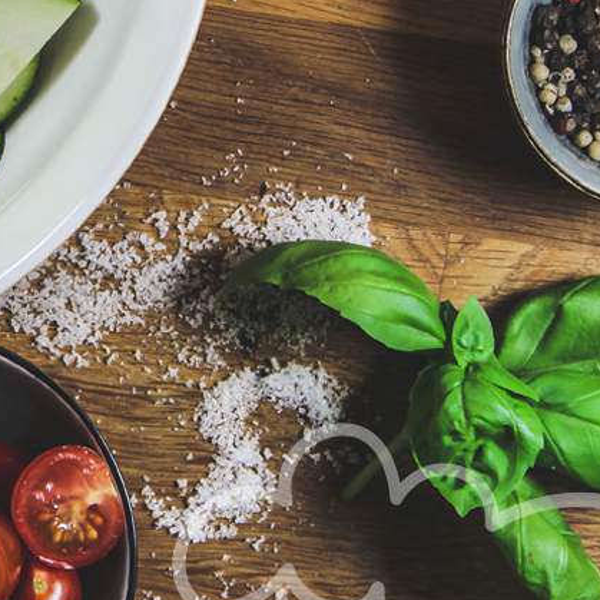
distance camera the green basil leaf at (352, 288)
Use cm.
40.3

